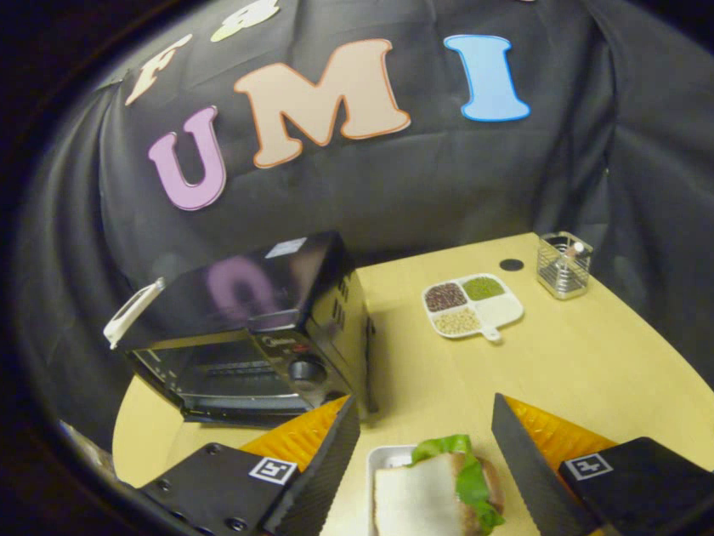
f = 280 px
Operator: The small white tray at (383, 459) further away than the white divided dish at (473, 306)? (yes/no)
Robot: No
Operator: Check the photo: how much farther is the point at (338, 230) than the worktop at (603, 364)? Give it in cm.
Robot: 46.8 centimetres
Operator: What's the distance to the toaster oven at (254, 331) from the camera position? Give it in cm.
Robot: 22.9 centimetres
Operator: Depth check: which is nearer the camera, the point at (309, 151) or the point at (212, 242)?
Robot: The point at (309, 151)
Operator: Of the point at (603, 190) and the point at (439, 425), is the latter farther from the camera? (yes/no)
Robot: No
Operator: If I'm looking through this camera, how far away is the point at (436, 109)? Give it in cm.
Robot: 52.2 centimetres
